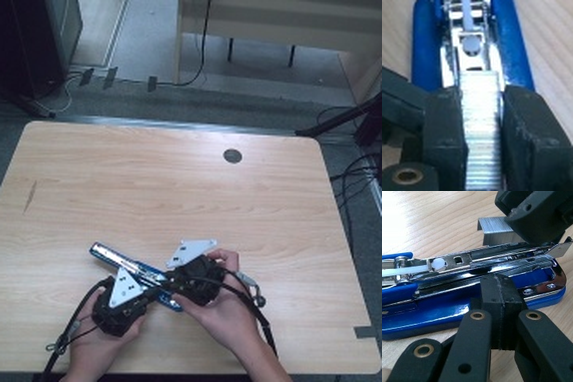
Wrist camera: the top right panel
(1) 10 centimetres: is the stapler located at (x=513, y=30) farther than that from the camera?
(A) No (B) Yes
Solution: B
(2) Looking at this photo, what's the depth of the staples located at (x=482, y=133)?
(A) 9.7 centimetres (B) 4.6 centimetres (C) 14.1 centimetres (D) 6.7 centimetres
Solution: A
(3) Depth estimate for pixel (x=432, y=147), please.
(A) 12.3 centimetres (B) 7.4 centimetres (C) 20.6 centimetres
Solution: B
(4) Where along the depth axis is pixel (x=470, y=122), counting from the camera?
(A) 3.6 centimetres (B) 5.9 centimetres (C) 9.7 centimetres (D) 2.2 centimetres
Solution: C
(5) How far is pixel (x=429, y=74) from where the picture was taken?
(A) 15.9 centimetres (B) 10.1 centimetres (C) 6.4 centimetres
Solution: A
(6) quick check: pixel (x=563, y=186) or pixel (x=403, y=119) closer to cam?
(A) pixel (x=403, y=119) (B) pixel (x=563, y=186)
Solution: B
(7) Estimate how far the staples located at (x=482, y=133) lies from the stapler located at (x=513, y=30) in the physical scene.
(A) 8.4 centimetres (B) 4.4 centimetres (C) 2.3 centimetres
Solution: A
